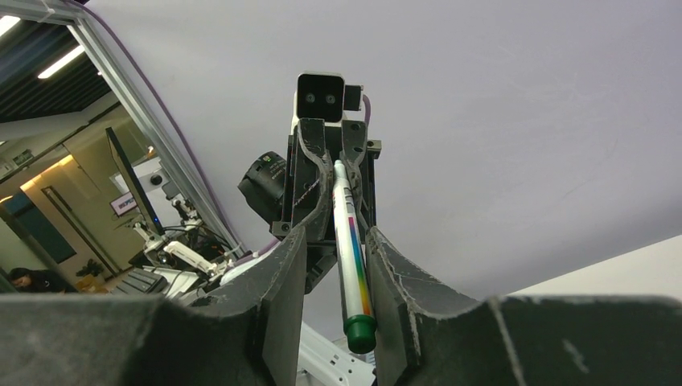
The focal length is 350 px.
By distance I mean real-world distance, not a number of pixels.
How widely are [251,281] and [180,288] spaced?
2.146 ft

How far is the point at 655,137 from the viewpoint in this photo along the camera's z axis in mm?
650

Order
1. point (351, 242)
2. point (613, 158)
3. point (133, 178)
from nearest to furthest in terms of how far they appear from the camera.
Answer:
point (351, 242) → point (133, 178) → point (613, 158)

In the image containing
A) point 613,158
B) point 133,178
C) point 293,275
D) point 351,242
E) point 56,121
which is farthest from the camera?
point 56,121

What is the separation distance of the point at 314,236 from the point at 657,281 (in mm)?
692

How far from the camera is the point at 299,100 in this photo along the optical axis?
30.6 cm

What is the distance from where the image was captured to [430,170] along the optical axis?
0.71 meters

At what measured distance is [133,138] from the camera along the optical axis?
3.53 meters

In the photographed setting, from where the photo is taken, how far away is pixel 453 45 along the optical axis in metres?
0.63

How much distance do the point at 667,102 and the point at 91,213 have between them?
521.3 centimetres

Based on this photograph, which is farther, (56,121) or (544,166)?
(56,121)

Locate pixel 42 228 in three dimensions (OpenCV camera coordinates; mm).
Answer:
(-3690, 429, 4276)

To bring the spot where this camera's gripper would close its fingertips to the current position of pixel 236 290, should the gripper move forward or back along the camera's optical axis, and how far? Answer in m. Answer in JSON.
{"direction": "back", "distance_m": 0.069}

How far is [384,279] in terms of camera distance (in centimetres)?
9.2

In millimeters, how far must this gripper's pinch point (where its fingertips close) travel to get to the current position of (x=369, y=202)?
119

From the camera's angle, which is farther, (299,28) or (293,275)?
(299,28)

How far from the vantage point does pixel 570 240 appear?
739 millimetres

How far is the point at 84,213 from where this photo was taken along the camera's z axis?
4.29m

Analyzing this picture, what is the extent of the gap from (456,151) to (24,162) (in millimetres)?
5346

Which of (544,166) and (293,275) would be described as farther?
(544,166)

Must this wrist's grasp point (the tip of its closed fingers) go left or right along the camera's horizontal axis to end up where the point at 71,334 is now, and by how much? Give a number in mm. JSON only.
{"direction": "left", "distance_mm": 23}

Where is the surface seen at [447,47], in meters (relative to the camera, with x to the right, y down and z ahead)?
(0.196, -0.267, 0.627)

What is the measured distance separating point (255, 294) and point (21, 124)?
5.38 metres

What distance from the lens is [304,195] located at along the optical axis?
25.1 cm

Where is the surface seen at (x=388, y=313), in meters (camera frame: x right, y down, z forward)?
(0.012, 0.029, 0.086)

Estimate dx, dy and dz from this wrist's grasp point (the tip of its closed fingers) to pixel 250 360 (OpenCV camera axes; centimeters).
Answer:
(-1.4, 1.2, -9.0)

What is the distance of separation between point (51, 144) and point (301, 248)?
5318 millimetres
